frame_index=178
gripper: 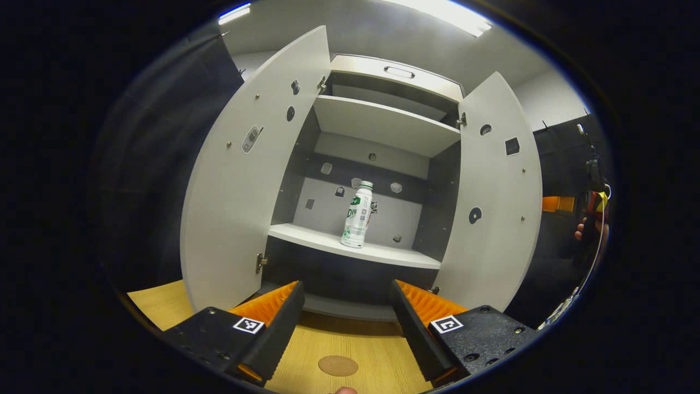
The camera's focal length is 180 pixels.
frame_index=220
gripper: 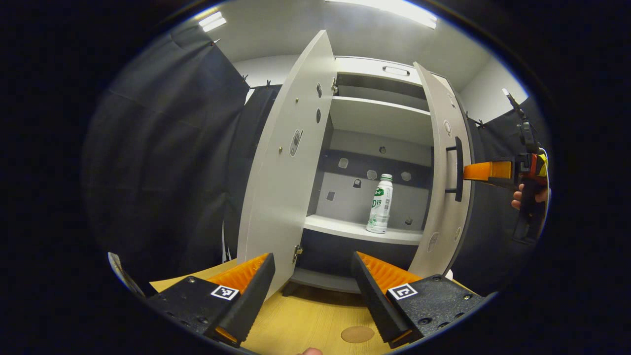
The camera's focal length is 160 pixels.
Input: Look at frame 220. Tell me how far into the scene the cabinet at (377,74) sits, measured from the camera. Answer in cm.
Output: 42.6
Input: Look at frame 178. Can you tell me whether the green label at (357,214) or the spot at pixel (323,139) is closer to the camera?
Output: green label at (357,214)
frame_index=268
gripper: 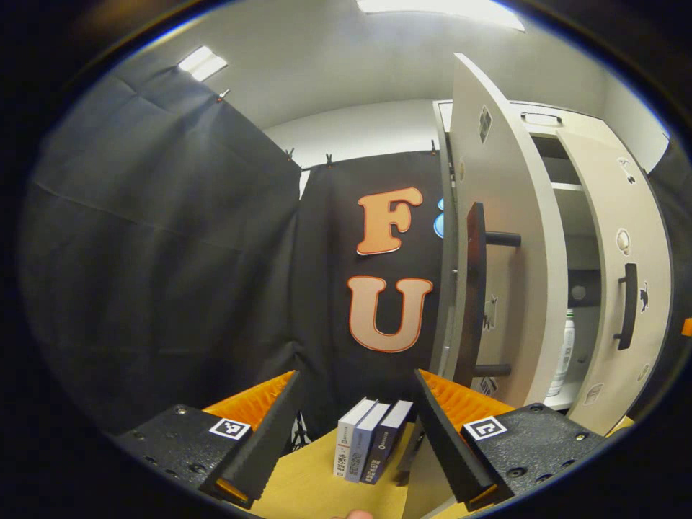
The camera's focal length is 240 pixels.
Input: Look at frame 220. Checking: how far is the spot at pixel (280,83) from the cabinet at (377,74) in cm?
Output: 106.1
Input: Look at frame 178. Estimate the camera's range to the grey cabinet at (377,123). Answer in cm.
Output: 53.9
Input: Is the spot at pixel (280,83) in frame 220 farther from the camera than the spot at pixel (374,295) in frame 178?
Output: yes
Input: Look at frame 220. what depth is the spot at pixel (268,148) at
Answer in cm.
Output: 18.2
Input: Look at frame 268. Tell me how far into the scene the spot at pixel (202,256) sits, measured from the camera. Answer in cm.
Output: 56.5
